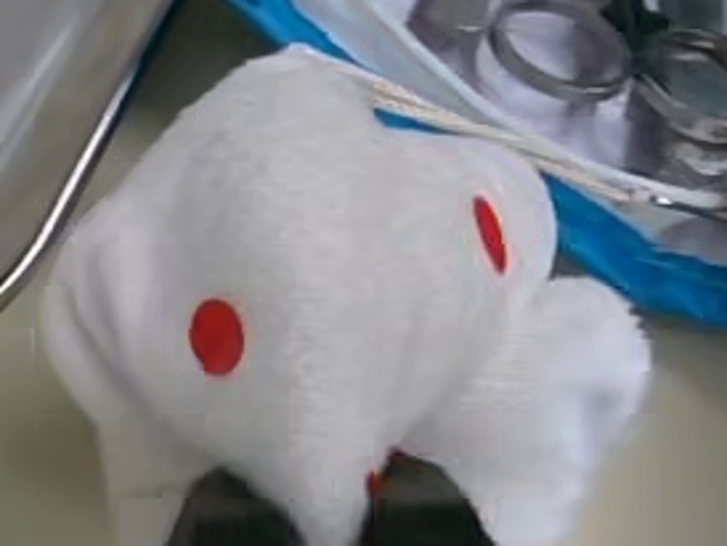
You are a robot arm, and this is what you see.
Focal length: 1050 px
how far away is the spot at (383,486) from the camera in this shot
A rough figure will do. Around 3 inches.
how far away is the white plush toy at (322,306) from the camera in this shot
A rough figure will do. Around 3 inches.
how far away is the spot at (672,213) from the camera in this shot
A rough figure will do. Around 6 inches.
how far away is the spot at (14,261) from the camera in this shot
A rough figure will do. Around 5 inches.
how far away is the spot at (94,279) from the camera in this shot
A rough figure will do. Around 4 inches.
